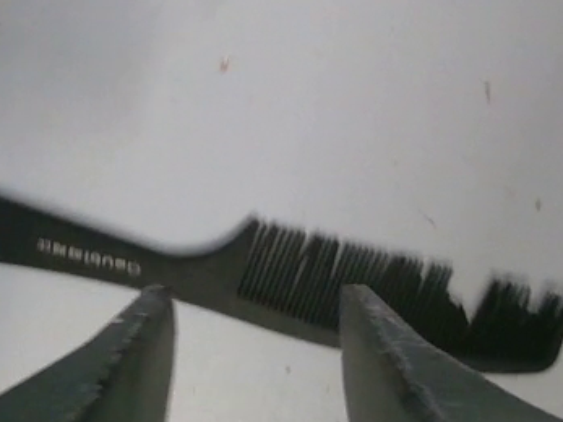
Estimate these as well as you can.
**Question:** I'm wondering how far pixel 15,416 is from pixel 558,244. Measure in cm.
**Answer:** 18.7cm

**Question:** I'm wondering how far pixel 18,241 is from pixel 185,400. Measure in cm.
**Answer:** 7.5cm

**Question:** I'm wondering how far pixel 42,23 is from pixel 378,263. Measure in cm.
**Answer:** 11.9cm

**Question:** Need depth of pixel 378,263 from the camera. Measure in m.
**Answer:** 0.218m

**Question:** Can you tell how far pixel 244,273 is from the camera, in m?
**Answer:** 0.213m

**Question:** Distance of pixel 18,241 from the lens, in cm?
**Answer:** 20.0cm

